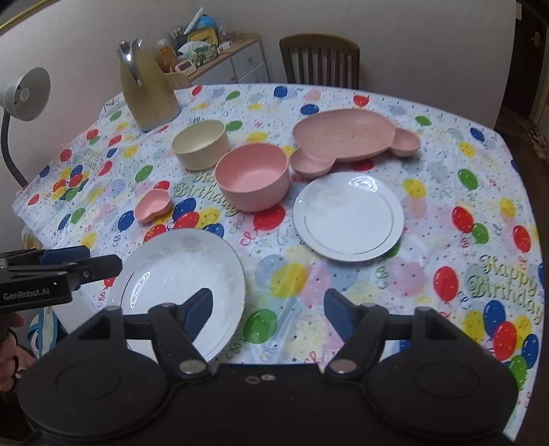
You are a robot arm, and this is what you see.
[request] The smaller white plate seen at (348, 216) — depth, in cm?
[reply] 34.3
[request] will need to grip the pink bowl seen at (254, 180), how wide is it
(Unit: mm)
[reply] 110
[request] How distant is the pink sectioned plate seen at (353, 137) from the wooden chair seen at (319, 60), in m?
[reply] 0.903
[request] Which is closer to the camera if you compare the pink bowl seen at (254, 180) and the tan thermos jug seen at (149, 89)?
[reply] pink bowl
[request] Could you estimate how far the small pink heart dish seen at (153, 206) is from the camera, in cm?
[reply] 43.5
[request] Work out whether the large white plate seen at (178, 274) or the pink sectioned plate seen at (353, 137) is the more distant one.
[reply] pink sectioned plate
